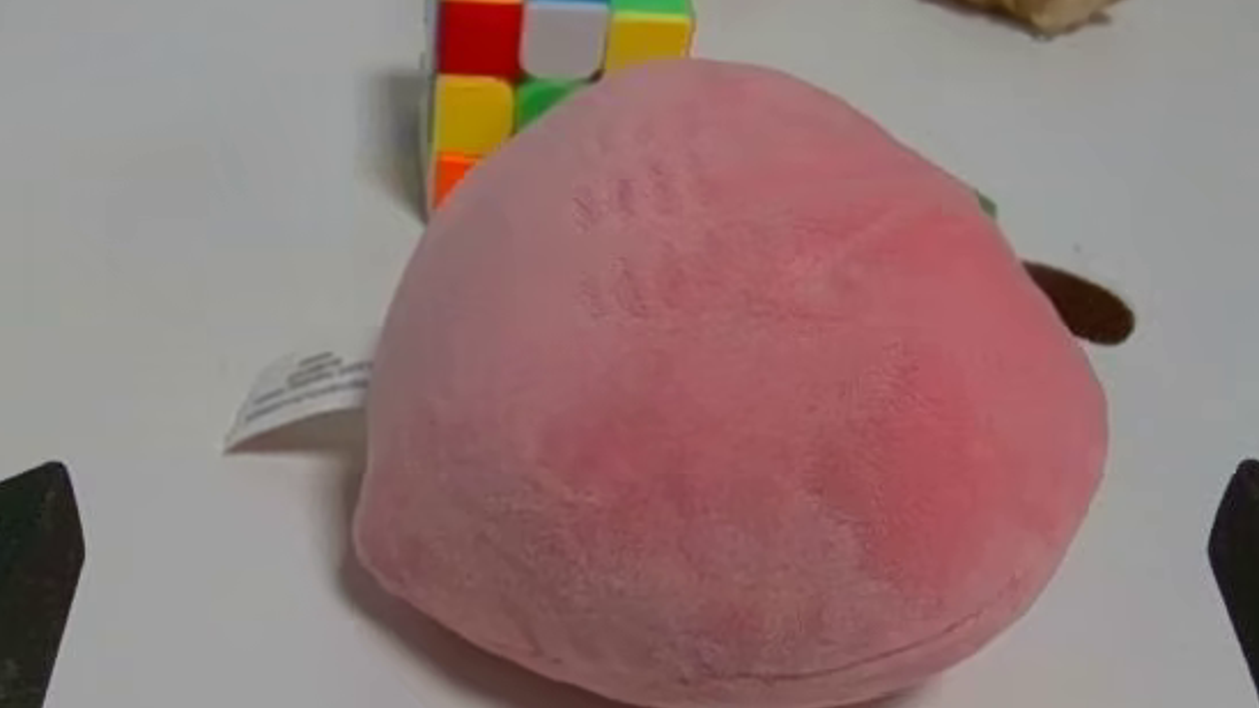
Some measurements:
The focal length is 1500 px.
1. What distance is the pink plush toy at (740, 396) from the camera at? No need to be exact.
208mm
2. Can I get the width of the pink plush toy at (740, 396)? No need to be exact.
114mm
